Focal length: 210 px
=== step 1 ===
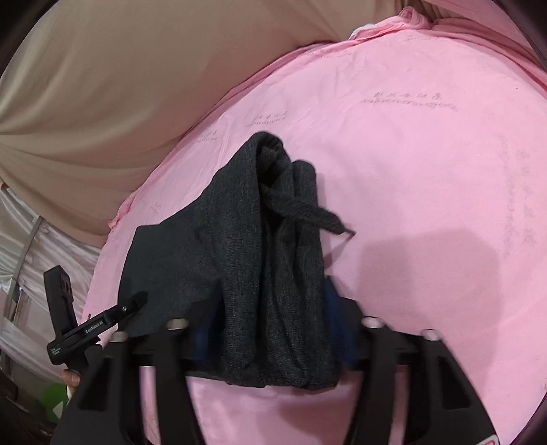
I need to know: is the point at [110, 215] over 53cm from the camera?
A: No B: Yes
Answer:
B
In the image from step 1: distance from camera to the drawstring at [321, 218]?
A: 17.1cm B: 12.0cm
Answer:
B
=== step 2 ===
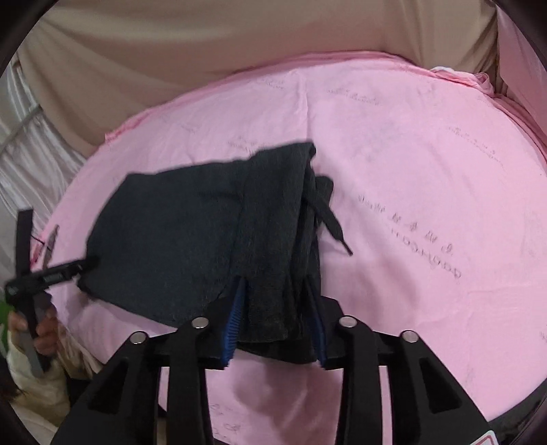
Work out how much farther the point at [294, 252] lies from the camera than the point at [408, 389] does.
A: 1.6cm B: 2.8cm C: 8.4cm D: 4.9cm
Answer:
C
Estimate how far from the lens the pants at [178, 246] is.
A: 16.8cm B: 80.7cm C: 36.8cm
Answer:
A
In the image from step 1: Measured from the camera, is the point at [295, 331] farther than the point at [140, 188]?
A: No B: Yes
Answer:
A
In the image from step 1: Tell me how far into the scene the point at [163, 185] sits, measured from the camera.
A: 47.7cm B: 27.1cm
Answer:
A
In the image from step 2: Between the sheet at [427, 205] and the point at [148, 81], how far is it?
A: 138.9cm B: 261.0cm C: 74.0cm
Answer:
C
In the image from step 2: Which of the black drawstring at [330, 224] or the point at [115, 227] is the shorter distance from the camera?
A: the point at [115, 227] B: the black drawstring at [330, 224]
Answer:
B
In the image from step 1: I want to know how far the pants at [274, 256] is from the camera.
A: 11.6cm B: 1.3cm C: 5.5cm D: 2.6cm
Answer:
A
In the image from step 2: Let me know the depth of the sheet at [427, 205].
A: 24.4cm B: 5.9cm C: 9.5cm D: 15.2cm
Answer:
D
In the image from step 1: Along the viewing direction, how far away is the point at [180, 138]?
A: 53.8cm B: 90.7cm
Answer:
A
